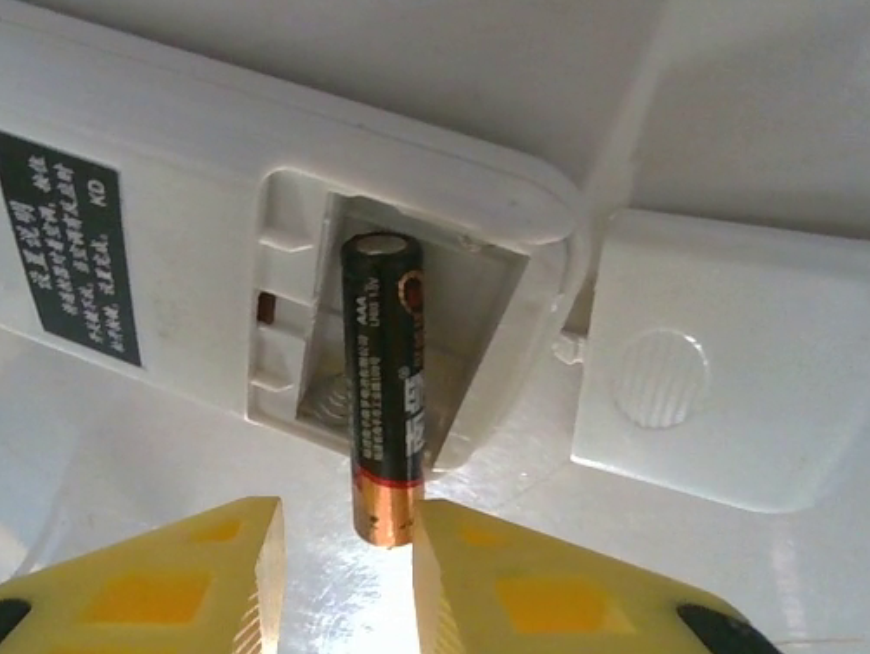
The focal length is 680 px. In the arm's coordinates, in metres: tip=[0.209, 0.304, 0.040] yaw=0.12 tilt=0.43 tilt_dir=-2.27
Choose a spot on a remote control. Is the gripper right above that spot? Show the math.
Remote control: pixel (49, 96)
Where the gripper would land: (354, 517)
Error right in the image ≈ -0.038 m
Error up in the image ≈ 0.055 m
Image right, in the arm's axes = (cos(yaw), sin(yaw)) = (cos(0.12), sin(0.12)) = (0.993, 0.120)
Image up, in the arm's axes = (-sin(yaw), cos(yaw)) = (-0.120, 0.993)
Move = error right × image right + error up × image up = -0.038 × (0.993, 0.120) + 0.055 × (-0.120, 0.993) = (-0.044, 0.050) m
Goal = tip + move = (0.209, 0.304) + (-0.044, 0.050) = (0.165, 0.354) m
Distance to move = √((-0.044)² + 0.050²) = 0.067 m
Lined up (within 0.02 m)? 0.067 ≥ 0.02, so no
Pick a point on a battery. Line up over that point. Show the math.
Battery: pixel (383, 373)
Where the gripper would land: (354, 517)
Error right in the image ≈ 0.001 m
Error up in the image ≈ 0.024 m
Image right, in the arm's axes = (cos(yaw), sin(yaw)) = (cos(0.12), sin(0.12)) = (0.993, 0.120)
Image up, in the arm's axes = (-sin(yaw), cos(yaw)) = (-0.120, 0.993)
Move = error right × image right + error up × image up = 0.001 × (0.993, 0.120) + 0.024 × (-0.120, 0.993) = (-0.002, 0.024) m
Goal = tip + move = (0.209, 0.304) + (-0.002, 0.024) = (0.207, 0.328) m
Distance to move = √((-0.002)² + 0.024²) = 0.024 m
Lined up to begin with (within 0.02 m)? 0.024 ≥ 0.02, so no
